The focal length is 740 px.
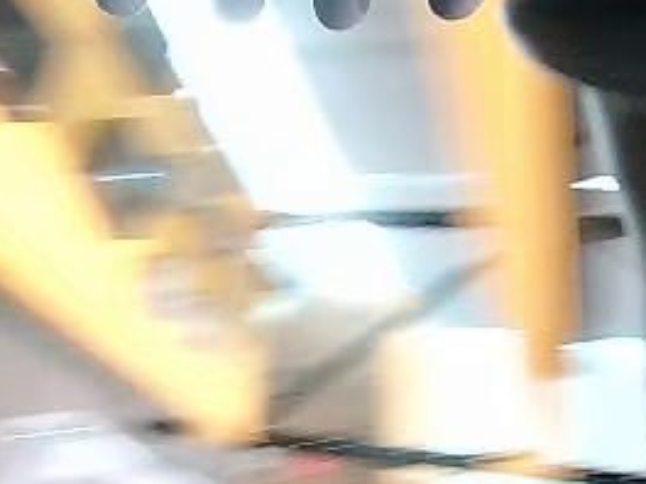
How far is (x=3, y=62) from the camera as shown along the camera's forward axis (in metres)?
0.611

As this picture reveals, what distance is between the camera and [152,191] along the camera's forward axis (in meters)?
0.937

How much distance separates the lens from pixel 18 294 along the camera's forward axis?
29.56 inches

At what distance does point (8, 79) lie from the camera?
2.035 feet

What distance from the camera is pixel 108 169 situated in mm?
835

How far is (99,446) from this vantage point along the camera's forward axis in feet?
1.158
